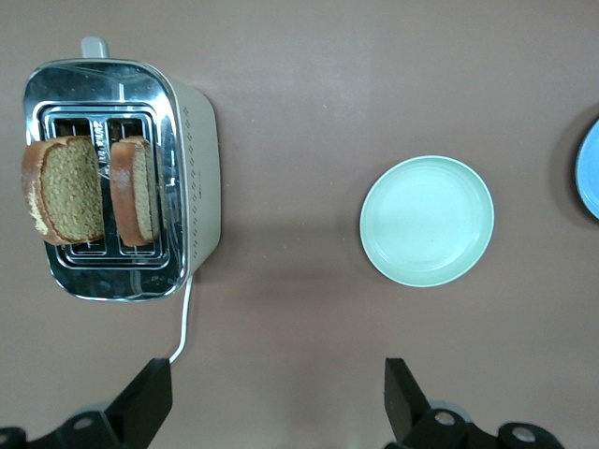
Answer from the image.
[INFO] the blue plate seen at (x=427, y=219) measured width: 20 centimetres
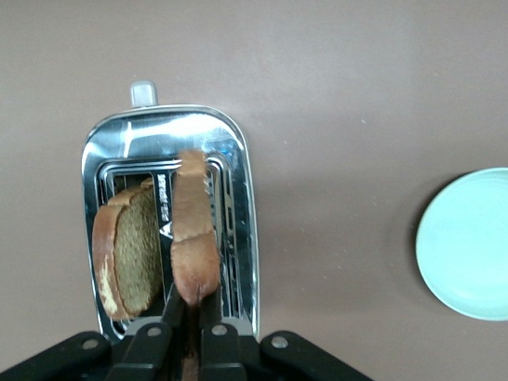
[INFO] the narrow-looking brown bread slice seen at (x=194, y=252) measured width: 2 centimetres
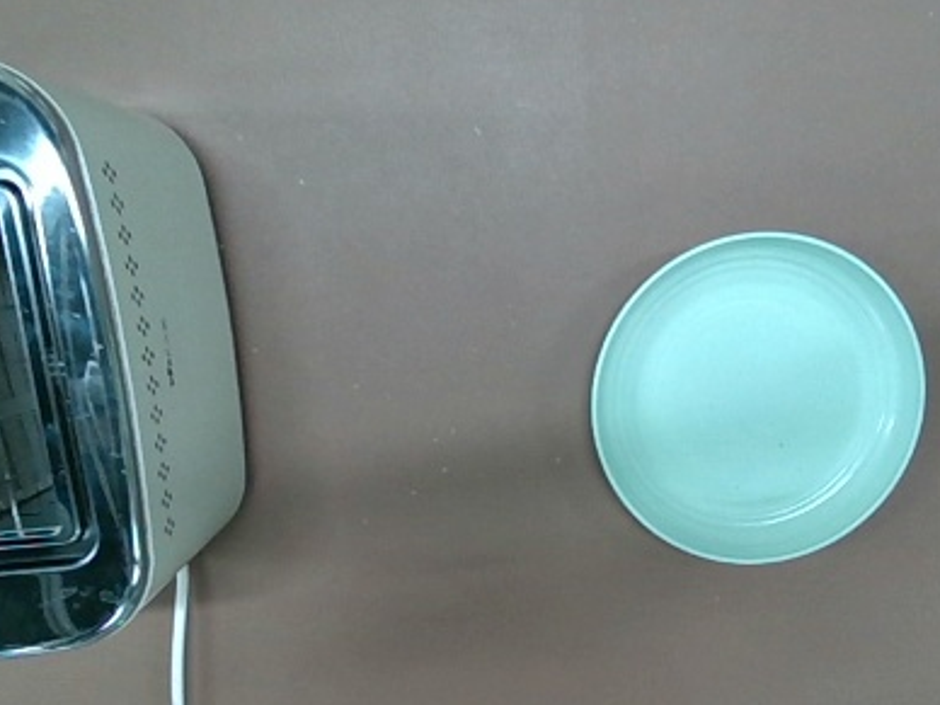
[INFO] the plate seen at (x=759, y=371) measured width: 20 centimetres
